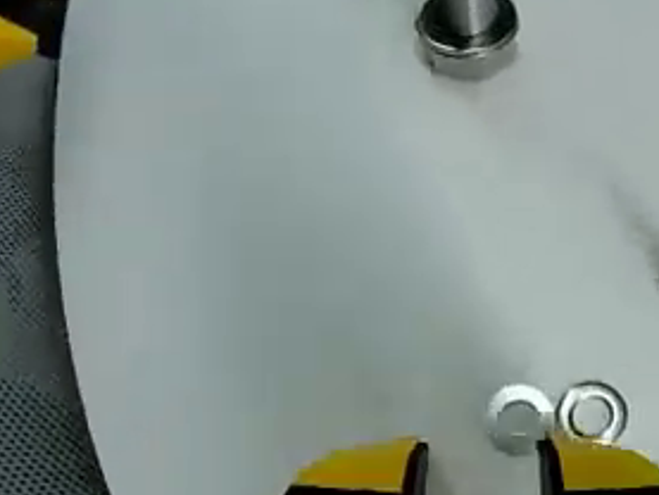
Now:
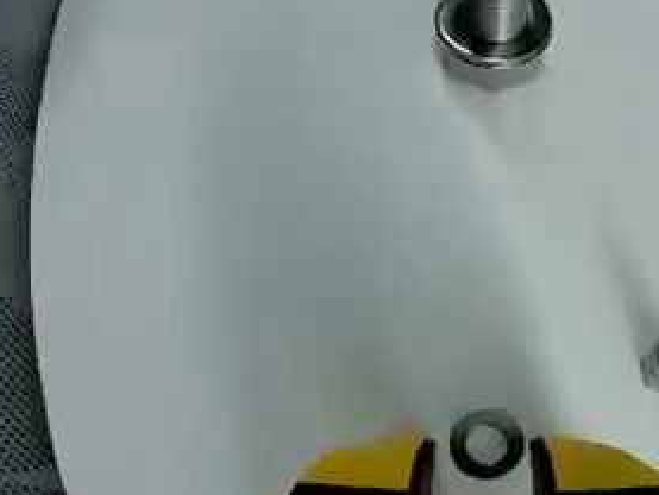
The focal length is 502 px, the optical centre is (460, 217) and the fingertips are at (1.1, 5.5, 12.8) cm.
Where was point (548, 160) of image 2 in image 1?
[536, 130]
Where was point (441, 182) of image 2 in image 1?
[447, 163]
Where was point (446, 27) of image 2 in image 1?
[426, 31]
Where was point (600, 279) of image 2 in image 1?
[607, 219]
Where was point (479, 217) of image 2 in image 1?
[487, 187]
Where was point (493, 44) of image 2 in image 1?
[469, 37]
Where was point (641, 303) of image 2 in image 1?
[651, 234]
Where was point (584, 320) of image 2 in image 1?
[600, 258]
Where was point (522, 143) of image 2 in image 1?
[511, 120]
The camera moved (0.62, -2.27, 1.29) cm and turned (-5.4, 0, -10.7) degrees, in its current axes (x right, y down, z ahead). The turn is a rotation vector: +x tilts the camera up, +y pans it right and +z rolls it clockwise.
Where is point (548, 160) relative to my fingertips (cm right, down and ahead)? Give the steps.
Match in image 1: (536, 130)
Lens distortion: small
Without the rotation = (536, 130) rotated by (5.4, 0, 10.7) degrees = (557, 97)
Parallax in y = 97 − 160 = -63 px
Pixels from centre = 97 − 217 = -120 px
Depth = (focal length × move down − pixels from centre × move ahead) ÷ parallax = (502 × (-2.27) − (-120) × 1.29) ÷ (-63) = (-1139.54 − (-154.8)) ÷ (-63) = -984.74 ÷ (-63) = 15.6 cm
Right of the camera = (x − centre x) × depth ÷ focal length = (548 − 460) × 15.6 ÷ 502 = 2.7 cm
Down from the camera = (y − centre y) × depth ÷ focal length = (160 − 217) × 15.6 ÷ 502 = -1.8 cm
From the fingertips = (right, down, depth) − fingertips = (2.7, -1.8, 15.6) − (1.1, 5.5, 12.8) = (1.6, -7.3, 2.8) cm
Is that point where the fingertips would close? no
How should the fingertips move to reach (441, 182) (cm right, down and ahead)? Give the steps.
Match in image 1: (447, 163)
Lens distortion: small
Without the rotation = (447, 163) rotated by (5.4, 0, 10.7) degrees = (462, 113)
Parallax in y = 113 − 182 = -69 px
Pixels from centre = 113 − 217 = -104 px
Depth = (focal length × move down − pixels from centre × move ahead) ÷ parallax = (502 × (-2.27) − (-104) × 1.29) ÷ (-69) = (-1139.54 − (-134.16)) ÷ (-69) = -1005.38 ÷ (-69) = 14.6 cm
Right of the camera = (x − centre x) × depth ÷ focal length = (441 − 460) × 14.6 ÷ 502 = -0.6 cm
Down from the camera = (y − centre y) × depth ÷ focal length = (182 − 217) × 14.6 ÷ 502 = -1.0 cm
From the fingertips = (right, down, depth) − fingertips = (-0.6, -1.0, 14.6) − (1.1, 5.5, 12.8) = (-1.7, -6.5, 1.8) cm
Is that point where the fingertips would close? no
